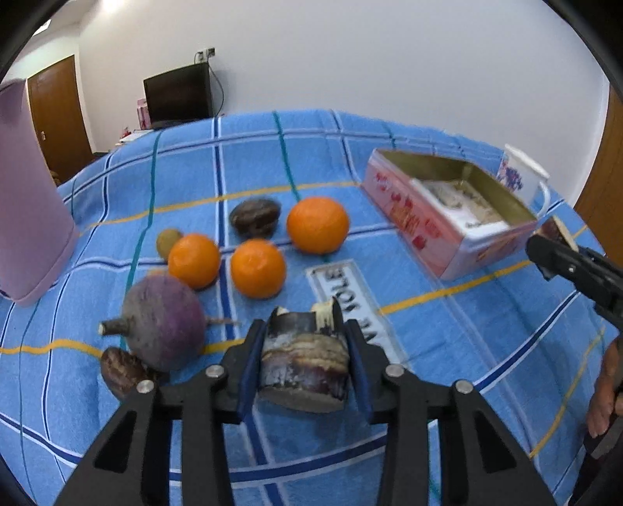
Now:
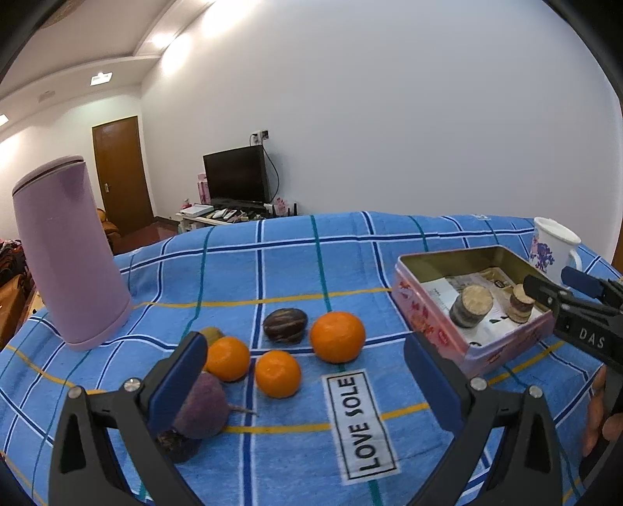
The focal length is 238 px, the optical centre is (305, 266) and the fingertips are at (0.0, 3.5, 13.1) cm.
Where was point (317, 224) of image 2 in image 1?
[280, 118]
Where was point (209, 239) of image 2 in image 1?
[159, 142]
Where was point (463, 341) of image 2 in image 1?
[458, 229]
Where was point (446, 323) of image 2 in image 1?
[436, 212]
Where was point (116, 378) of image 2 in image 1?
[69, 317]
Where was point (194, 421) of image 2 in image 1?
[170, 343]
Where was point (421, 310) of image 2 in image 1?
[403, 201]
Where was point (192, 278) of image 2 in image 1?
[142, 185]
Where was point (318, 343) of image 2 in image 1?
[298, 231]
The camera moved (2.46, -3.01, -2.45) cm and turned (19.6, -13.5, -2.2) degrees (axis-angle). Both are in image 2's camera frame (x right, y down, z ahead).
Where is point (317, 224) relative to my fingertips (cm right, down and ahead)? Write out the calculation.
Match in image 1: (280, 118)
Lens distortion: too large to triangulate
Estimated depth ≈ 33.0 cm
Right of the camera = (x - centre x) × depth / focal length = (317 - 305) × 33.0 / 238 = 1.7 cm
Down from the camera = (y - centre y) × depth / focal length = (224 - 266) × 33.0 / 238 = -5.8 cm
Offset = (right, down, depth) - fingertips = (1.7, -5.8, 33.0) - (0.0, 3.5, 13.1) = (1.7, -9.3, 19.9) cm
Between the fingers? no
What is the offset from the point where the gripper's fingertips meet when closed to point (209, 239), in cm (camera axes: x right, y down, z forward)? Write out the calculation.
Match in image 1: (159, 142)
Lens distortion: too large to triangulate
Estimated depth ≈ 32.1 cm
Right of the camera ≈ -13.7 cm
Down from the camera ≈ -3.8 cm
Offset = (right, down, depth) - fingertips = (-13.7, -3.8, 32.1) - (0.0, 3.5, 13.1) = (-13.7, -7.3, 19.0) cm
Between the fingers? no
